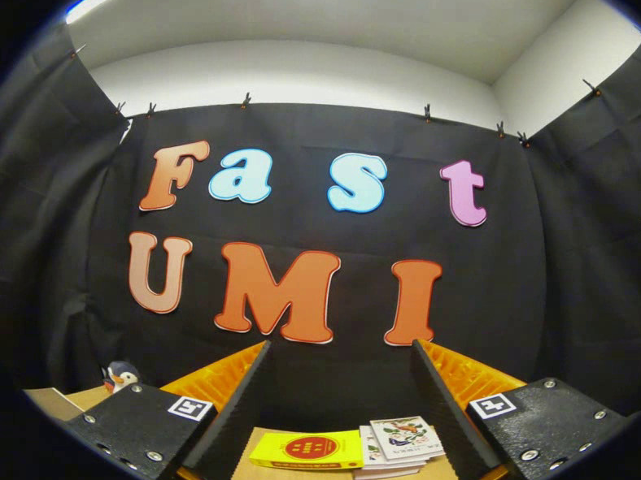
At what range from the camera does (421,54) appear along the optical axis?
6.231 feet

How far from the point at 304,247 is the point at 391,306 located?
1.201 feet

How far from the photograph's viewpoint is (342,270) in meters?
0.861

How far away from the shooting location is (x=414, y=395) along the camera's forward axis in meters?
0.694

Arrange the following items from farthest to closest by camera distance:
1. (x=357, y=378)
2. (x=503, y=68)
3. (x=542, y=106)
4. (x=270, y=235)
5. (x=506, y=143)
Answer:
(x=503, y=68) → (x=542, y=106) → (x=506, y=143) → (x=270, y=235) → (x=357, y=378)

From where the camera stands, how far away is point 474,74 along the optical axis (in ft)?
6.377

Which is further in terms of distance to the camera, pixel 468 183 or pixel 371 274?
pixel 468 183

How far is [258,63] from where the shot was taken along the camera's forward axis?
1771mm

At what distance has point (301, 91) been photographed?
168.5cm

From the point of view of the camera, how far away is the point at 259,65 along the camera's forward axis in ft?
5.788

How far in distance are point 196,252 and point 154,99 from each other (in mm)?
1783

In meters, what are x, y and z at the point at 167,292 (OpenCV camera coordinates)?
(-0.568, 0.224, 0.857)

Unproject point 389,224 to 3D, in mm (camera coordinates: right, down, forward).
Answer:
(242, -62, 919)

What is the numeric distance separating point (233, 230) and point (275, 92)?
1395mm

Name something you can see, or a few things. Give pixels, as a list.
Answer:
- small penguin toy [119, 376]
- yellow book [308, 449]

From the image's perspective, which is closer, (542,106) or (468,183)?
(468,183)

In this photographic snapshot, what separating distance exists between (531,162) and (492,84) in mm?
1852

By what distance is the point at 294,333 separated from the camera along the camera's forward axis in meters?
0.791
